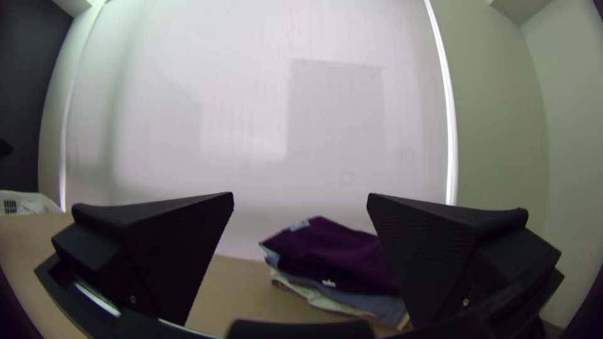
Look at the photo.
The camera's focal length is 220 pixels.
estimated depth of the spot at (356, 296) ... 26.5 centimetres.
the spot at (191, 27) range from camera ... 70.5 centimetres.
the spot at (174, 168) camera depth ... 65.0 centimetres.
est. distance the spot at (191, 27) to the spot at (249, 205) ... 73.0 centimetres.
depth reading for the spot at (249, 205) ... 63.9 centimetres.
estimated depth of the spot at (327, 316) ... 29.0 centimetres.
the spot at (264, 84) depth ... 68.1 centimetres.
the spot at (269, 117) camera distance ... 67.0 centimetres.
